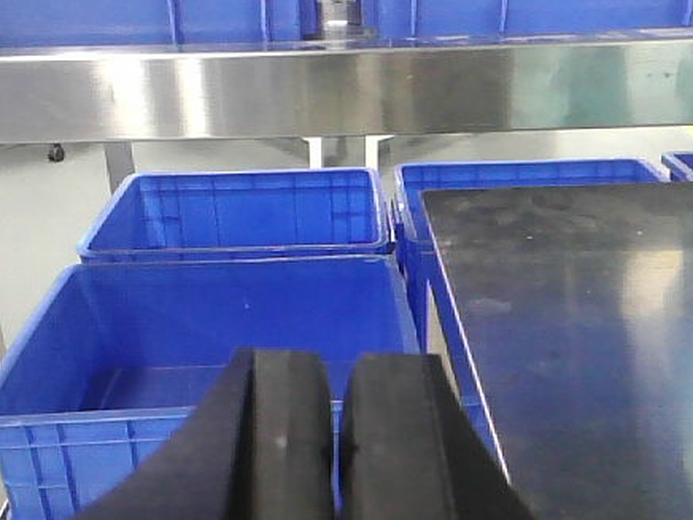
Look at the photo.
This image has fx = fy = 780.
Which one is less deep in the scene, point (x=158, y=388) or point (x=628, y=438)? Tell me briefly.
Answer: Point (x=628, y=438) is nearer.
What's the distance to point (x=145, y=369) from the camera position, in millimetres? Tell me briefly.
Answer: I'd estimate 1100 mm.
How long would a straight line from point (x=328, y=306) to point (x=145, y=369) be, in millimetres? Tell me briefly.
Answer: ~273 mm
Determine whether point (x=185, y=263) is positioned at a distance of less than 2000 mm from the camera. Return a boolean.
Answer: true
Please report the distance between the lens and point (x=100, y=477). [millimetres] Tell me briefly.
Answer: Point (x=100, y=477) sits about 806 mm away.
